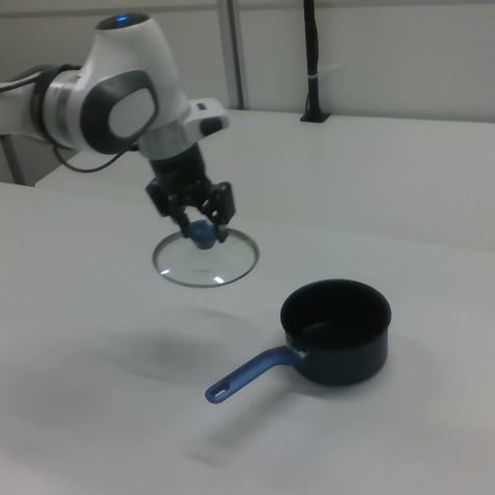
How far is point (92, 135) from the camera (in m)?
0.73
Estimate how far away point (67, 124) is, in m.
0.74
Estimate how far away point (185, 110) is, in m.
0.83
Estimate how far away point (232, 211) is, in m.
0.93
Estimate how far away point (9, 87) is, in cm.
76.1
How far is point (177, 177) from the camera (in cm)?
87.0
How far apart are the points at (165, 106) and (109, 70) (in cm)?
9.5
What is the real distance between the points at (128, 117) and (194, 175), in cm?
16.4
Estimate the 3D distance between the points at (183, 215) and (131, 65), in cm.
29.0
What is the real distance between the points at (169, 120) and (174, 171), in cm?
8.0
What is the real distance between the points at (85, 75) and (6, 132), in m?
0.12
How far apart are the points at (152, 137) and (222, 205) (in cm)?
14.6
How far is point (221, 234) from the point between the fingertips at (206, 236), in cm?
4.0
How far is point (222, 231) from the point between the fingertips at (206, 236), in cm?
4.5
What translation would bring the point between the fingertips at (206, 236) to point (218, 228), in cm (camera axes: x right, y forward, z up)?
1.8, -4.3, 1.2
